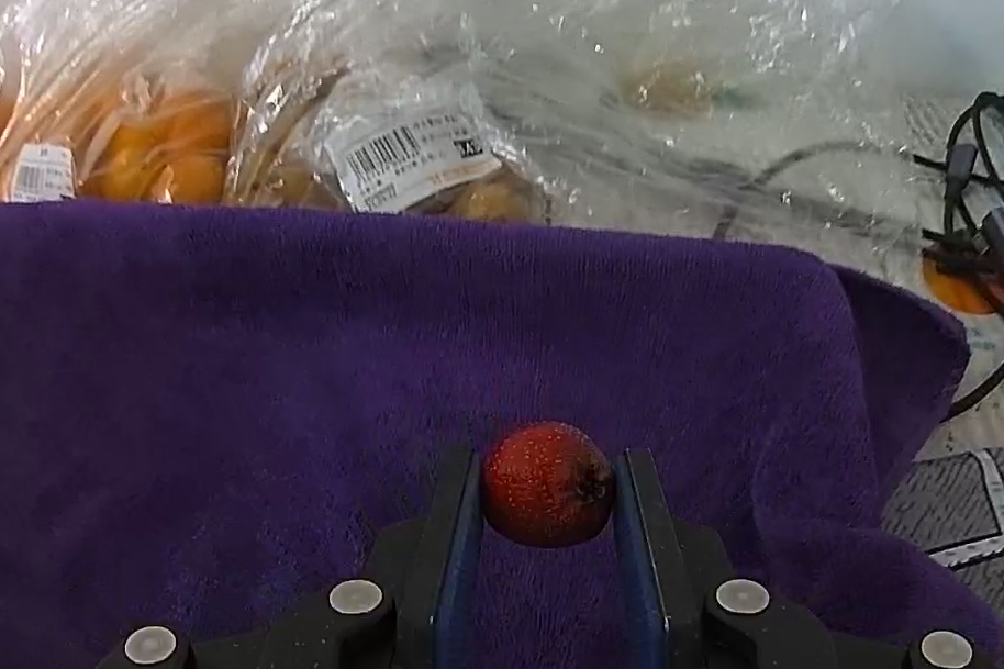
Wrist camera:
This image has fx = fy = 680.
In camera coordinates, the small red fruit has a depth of 10.7 centimeters.
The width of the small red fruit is 2.2 centimeters.
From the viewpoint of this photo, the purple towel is 18.2 centimeters away.
